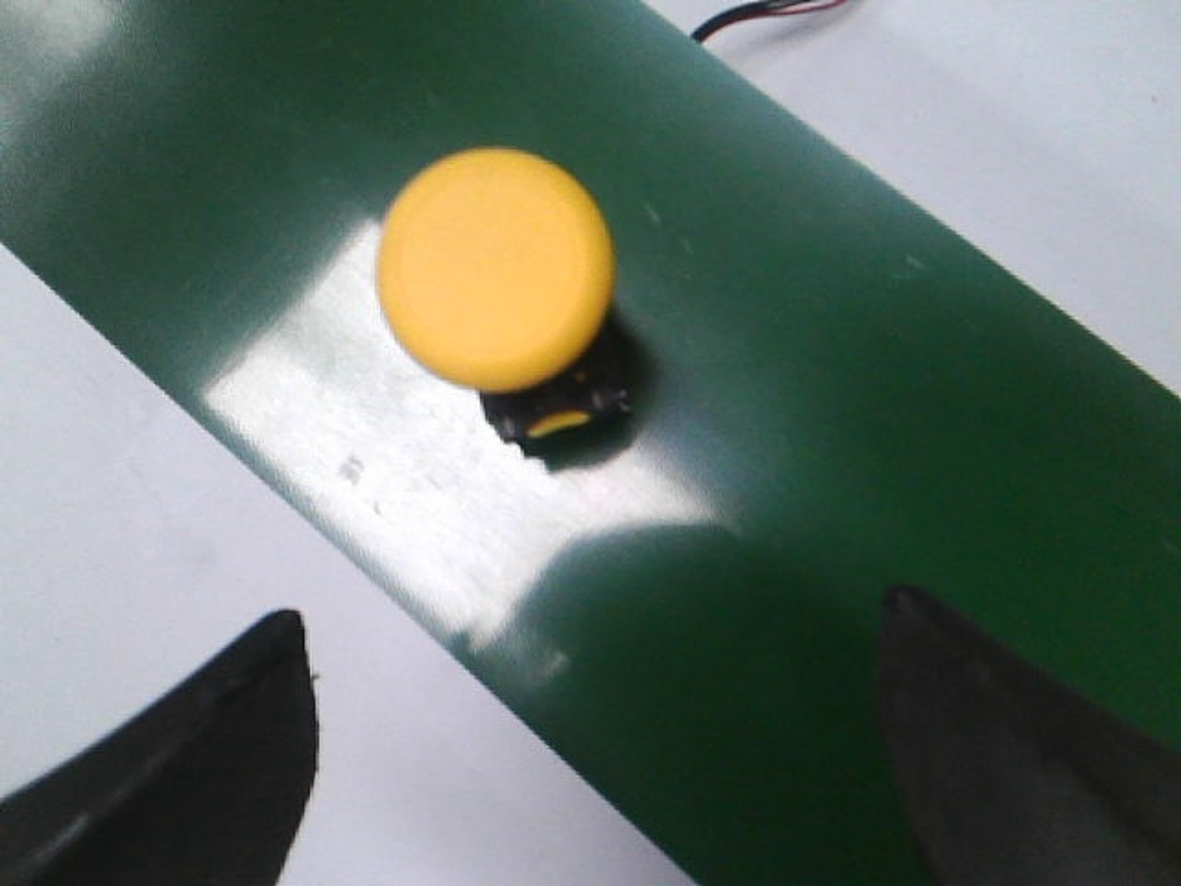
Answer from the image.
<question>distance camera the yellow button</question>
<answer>14.6 centimetres</answer>
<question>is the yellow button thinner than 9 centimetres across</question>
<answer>yes</answer>
